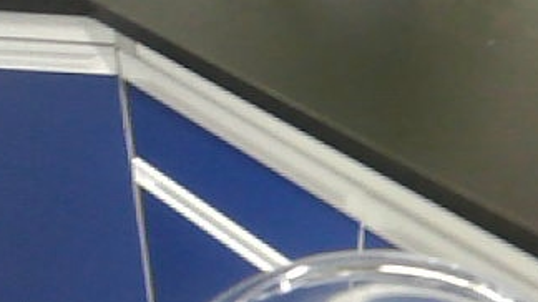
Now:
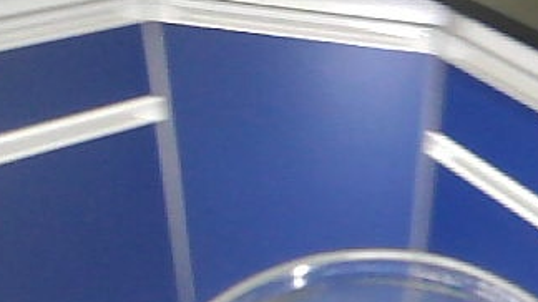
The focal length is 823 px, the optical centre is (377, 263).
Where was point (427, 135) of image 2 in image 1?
[133, 160]
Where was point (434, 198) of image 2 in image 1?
[152, 228]
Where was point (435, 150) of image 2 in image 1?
[140, 176]
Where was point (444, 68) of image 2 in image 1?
[127, 91]
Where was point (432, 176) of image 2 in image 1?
[142, 204]
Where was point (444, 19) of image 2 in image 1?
[114, 37]
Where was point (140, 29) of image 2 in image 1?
out of view
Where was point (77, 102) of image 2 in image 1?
out of view
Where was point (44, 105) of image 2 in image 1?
out of view
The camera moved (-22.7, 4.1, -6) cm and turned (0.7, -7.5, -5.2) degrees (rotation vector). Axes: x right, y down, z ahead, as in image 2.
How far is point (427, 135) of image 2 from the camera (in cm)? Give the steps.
Match in image 1: (133, 160)
Lens distortion: small
Without the rotation = (133, 160) rotated by (-0.7, 7.5, 5.2) degrees = (256, 157)
Shift in x = 256 − 427 = -171 px
Pixels from centre = 256 − 377 = -121 px
Depth = (focal length × move right − pixels from centre × move ahead) ÷ shift = (823 × (-22.7) − (-121) × (-6)) ÷ (-171) = (-18682.1 − 726) ÷ (-171) = -19408.1 ÷ (-171) = 113.5 cm
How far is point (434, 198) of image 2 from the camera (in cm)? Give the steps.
Match in image 1: (152, 228)
Lens distortion: small
Without the rotation = (152, 228) rotated by (-0.7, 7.5, 5.2) degrees = (268, 224)
Shift in x = 268 − 434 = -166 px
Pixels from centre = 268 − 377 = -109 px
Depth = (focal length × move right − pixels from centre × move ahead) ÷ shift = (823 × (-22.7) − (-109) × (-6)) ÷ (-166) = (-18682.1 − 654) ÷ (-166) = -19336.1 ÷ (-166) = 116.5 cm
